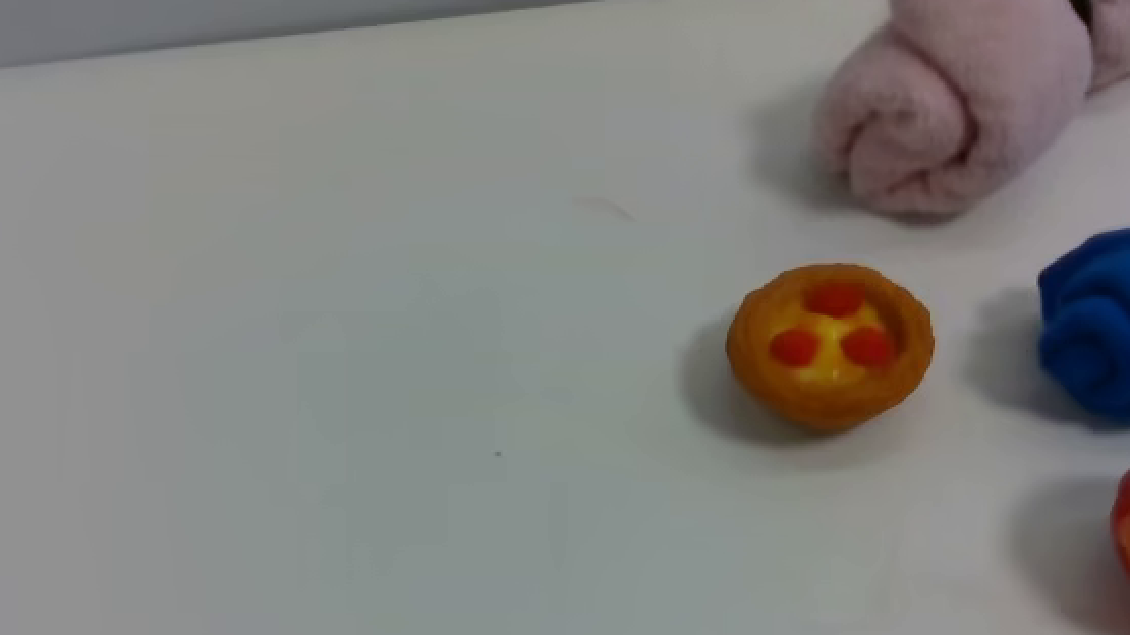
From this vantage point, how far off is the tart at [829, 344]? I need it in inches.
In camera coordinates, the tart at [829, 344] has a depth of 17.9 inches.
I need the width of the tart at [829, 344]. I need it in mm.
The tart at [829, 344] has a width of 72 millimeters.
